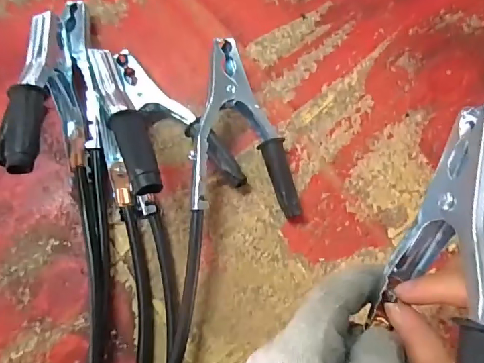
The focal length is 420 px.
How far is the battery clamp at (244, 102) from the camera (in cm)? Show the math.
Edges: (214, 39), (205, 208)
Actual size ≈ 13.1 cm
Apparent size = √((214 - 205)² + (208 - 39)²) = 169 px
Depth = focal length · actual size / apparent size = 420 · 13.1 / 169 = 32.6 cm
